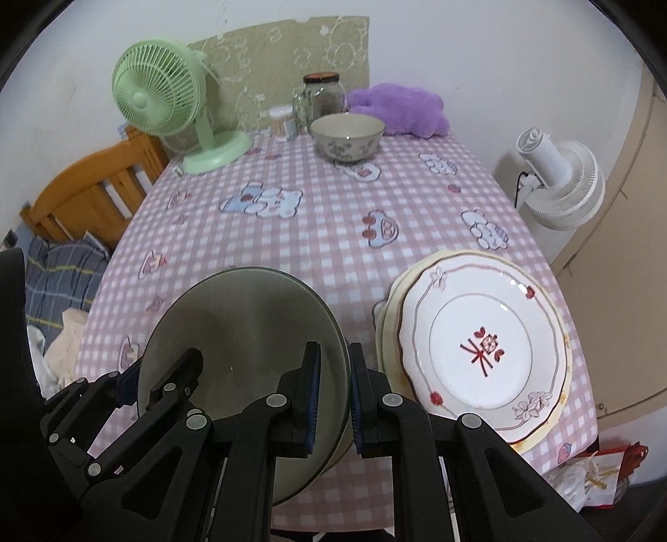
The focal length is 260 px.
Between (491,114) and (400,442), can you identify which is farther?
(491,114)

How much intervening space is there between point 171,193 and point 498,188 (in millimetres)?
622

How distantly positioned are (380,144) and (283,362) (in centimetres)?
46.5

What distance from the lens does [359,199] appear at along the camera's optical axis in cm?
35.4

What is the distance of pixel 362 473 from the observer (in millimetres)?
174

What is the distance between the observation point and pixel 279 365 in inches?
5.86

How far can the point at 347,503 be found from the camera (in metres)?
0.16

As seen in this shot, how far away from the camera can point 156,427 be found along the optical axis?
0.237 feet

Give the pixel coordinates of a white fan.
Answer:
(559, 183)

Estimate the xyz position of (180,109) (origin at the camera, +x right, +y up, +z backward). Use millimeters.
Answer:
(-252, 295, -297)

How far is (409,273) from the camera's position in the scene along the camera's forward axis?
23.1cm

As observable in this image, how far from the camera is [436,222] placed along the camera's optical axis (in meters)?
0.32

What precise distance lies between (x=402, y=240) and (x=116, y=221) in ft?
3.16

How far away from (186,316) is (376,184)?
0.34m

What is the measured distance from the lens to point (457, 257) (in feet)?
0.74

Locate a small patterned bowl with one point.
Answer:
(347, 137)

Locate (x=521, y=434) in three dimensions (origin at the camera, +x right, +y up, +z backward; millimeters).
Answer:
(146, -115, -132)

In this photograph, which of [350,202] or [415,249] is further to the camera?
[350,202]

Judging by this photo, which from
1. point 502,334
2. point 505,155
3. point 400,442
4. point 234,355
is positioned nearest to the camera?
point 400,442
